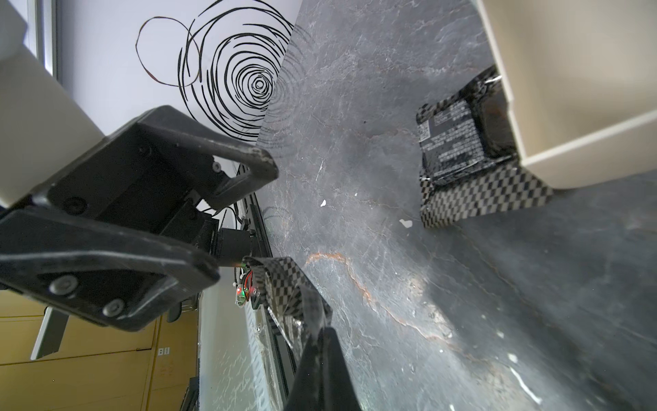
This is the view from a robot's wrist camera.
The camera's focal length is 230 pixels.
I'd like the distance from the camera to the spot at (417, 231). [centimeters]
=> 16.5cm
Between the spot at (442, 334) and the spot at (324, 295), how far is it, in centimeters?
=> 12.6cm
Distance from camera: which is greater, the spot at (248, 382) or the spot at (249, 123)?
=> the spot at (249, 123)
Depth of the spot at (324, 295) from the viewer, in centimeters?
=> 24.3cm
